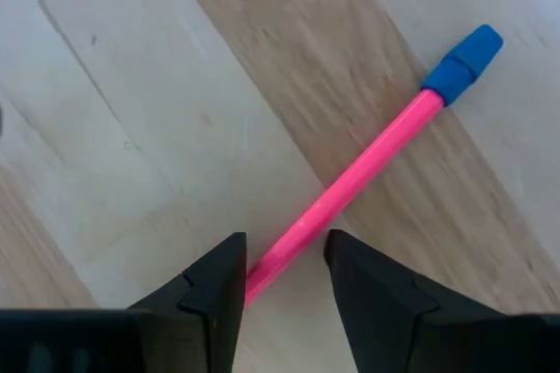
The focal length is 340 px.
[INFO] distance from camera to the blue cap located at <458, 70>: 9.1 centimetres
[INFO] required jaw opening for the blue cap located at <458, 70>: 1.1 centimetres
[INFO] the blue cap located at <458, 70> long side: 2.3 centimetres
